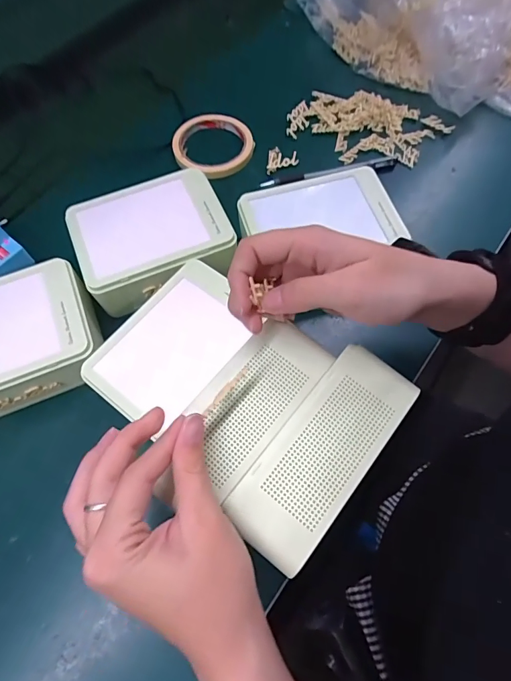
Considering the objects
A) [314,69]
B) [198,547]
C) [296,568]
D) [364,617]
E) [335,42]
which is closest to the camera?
[198,547]

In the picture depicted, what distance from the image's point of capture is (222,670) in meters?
0.18

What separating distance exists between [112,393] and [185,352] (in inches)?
2.50

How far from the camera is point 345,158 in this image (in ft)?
1.56

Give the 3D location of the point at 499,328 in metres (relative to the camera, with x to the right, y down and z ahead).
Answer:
(0.154, -0.007, 0.255)

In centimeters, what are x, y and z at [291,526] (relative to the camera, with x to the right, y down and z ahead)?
(2.0, 10.3, 22.4)

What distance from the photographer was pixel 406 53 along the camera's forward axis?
0.53 metres

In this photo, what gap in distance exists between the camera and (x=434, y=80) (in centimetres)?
50.0

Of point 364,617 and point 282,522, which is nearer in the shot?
point 282,522

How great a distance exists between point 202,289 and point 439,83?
16.11 inches

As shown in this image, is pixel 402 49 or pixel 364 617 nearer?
pixel 364 617

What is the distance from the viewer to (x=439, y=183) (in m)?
0.47

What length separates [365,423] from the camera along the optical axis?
247 millimetres

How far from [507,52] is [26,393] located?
0.67 meters

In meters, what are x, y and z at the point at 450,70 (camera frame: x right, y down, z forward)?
(0.229, -0.318, 0.476)

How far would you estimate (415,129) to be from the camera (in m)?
0.49

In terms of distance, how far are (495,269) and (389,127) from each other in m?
0.32

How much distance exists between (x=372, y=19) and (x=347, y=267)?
55.9 centimetres

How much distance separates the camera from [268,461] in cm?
23.8

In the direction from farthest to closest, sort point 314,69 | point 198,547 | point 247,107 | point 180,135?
point 247,107 → point 314,69 → point 180,135 → point 198,547

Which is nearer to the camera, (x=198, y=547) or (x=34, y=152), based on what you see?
(x=198, y=547)

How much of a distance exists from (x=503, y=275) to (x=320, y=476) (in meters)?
0.16

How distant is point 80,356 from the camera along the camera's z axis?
1.061 feet
